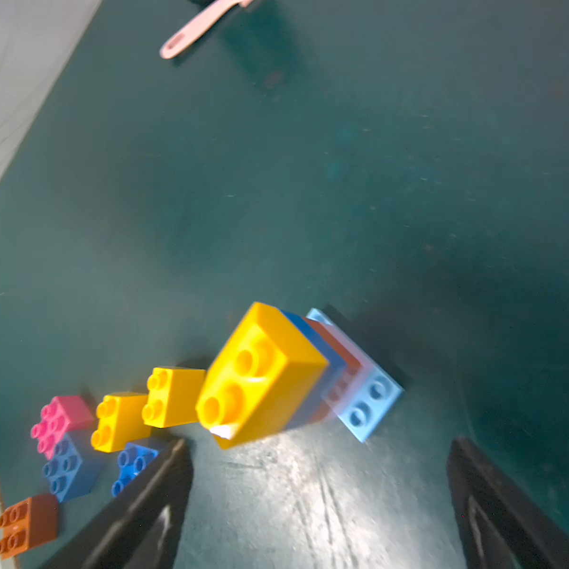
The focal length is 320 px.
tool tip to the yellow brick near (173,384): 13.8 cm
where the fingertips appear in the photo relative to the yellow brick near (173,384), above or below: below
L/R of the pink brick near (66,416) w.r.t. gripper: left
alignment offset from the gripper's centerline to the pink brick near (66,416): left: 18.8 cm and down: 10.9 cm
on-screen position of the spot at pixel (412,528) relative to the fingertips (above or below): below
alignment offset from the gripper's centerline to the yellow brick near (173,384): left: 8.7 cm and down: 5.7 cm
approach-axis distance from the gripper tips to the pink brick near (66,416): 11.2 cm
